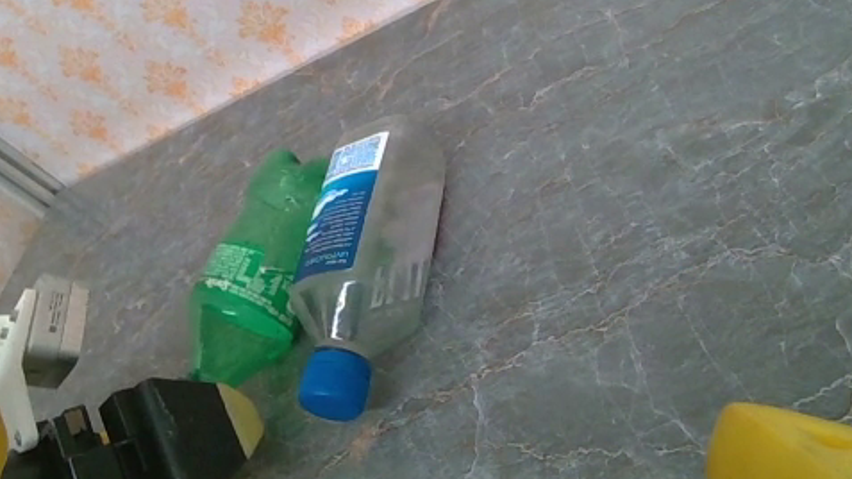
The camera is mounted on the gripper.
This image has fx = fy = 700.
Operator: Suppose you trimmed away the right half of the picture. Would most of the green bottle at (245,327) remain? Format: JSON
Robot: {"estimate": "yes"}
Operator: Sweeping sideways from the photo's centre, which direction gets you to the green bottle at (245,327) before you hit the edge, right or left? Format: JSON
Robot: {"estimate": "left"}
